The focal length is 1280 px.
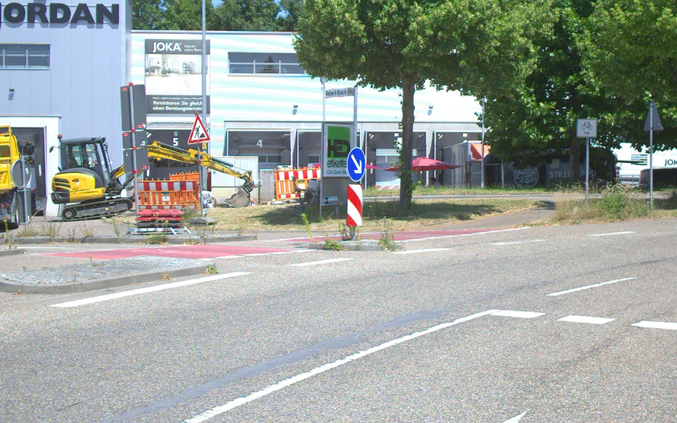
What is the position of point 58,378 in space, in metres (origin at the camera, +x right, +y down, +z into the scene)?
(-2.01, 1.20, 9.19)

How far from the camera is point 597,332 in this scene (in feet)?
40.6

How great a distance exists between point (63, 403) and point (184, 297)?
6331mm

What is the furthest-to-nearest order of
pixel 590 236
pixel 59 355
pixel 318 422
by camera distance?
pixel 590 236, pixel 59 355, pixel 318 422

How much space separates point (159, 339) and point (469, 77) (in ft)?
67.8

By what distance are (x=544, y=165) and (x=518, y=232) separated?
2122 cm

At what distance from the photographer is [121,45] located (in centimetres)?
6424

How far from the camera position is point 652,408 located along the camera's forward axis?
8.60m

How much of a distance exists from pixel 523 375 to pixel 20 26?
5762 cm

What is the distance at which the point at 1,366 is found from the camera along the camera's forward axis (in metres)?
9.73

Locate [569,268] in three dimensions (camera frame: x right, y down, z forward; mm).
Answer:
(3428, 838, 18862)

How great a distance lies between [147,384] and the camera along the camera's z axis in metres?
9.07

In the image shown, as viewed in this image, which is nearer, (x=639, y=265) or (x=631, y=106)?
(x=639, y=265)

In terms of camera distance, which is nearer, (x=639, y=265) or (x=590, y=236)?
(x=639, y=265)

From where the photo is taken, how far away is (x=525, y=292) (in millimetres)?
15784

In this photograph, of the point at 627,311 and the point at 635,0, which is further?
the point at 635,0

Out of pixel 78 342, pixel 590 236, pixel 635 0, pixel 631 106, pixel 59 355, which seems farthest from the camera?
pixel 631 106

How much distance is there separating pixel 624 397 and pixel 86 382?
3.79 meters

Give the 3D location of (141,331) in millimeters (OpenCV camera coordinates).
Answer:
(-1823, 1104, 11823)

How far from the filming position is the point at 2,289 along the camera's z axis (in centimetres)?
1518

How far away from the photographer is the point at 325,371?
9.82 m

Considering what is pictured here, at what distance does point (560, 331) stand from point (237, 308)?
350 cm

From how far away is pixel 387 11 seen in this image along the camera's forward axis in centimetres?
3051
